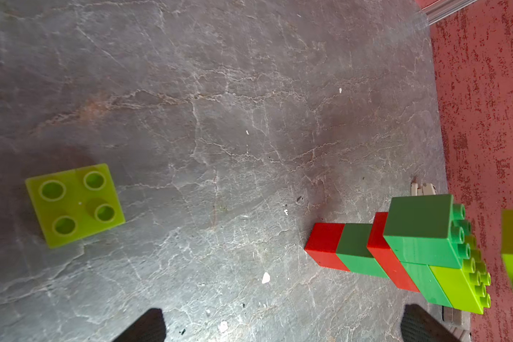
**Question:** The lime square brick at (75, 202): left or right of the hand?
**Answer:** Pretty sure it's left.

